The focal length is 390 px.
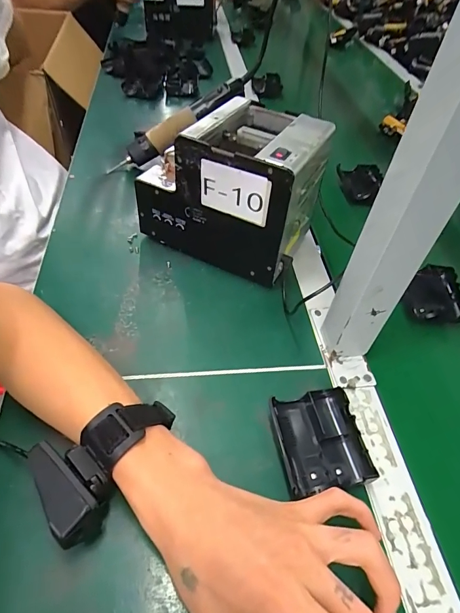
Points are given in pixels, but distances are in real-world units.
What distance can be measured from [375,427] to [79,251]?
382mm

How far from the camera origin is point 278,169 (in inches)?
13.65

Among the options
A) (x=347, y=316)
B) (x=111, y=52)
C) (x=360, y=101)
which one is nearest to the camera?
(x=347, y=316)

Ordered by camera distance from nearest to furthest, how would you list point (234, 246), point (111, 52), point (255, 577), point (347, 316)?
1. point (255, 577)
2. point (347, 316)
3. point (234, 246)
4. point (111, 52)

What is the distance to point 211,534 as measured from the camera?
0.230 metres

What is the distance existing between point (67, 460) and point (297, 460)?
174 mm

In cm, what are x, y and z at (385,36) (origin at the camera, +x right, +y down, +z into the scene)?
(45.0, -78.2, 112.0)

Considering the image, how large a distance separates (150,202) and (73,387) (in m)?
0.238

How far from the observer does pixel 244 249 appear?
1.392 feet

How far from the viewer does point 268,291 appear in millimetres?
444

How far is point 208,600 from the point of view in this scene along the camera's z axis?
0.717ft

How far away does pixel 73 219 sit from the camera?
48.8cm

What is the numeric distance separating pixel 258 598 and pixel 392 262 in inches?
9.30

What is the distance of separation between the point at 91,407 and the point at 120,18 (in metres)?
1.076

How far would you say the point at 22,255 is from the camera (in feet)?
2.097

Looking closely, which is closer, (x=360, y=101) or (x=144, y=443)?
(x=144, y=443)

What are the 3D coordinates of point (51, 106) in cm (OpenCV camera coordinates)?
(-34.0, -38.1, 73.7)

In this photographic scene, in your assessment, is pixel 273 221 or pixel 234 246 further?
pixel 234 246

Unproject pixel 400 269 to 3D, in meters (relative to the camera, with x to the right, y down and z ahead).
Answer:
(0.133, -0.029, 0.301)

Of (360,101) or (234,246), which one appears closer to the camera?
(234,246)

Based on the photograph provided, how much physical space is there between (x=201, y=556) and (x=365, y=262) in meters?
0.237

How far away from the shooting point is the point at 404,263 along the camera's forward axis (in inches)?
11.72

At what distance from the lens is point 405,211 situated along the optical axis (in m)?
0.262
